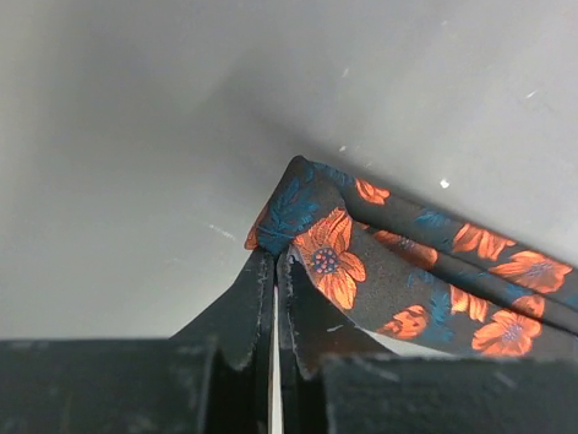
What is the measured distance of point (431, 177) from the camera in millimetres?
201

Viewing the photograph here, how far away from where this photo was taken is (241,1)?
0.151 meters

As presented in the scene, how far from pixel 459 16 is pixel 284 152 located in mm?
81

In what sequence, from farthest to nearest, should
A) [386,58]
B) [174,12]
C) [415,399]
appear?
1. [386,58]
2. [174,12]
3. [415,399]

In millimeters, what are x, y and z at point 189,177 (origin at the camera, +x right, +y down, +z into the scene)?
(-37, -15, 173)

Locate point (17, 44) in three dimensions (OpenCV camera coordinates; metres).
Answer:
(-0.083, -0.053, 0.140)

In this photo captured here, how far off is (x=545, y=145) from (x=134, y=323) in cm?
19.1

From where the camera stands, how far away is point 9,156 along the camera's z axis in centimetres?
15.4

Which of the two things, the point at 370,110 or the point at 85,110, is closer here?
the point at 85,110

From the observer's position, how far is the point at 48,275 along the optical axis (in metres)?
0.176

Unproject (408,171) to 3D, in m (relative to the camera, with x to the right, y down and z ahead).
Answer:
(0.049, -0.019, 0.197)

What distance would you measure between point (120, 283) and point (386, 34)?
0.448 feet

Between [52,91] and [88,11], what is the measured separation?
0.092 ft

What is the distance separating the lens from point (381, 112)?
182 millimetres

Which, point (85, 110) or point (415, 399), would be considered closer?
point (415, 399)

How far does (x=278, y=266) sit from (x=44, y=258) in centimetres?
10.0

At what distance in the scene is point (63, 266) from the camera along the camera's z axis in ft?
0.578

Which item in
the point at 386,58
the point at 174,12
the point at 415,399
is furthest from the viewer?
the point at 386,58

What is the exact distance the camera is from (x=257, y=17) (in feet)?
0.508

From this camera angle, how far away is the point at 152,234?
0.180 meters

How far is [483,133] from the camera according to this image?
198mm

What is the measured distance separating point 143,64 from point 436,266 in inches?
6.04

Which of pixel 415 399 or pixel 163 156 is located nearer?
pixel 415 399
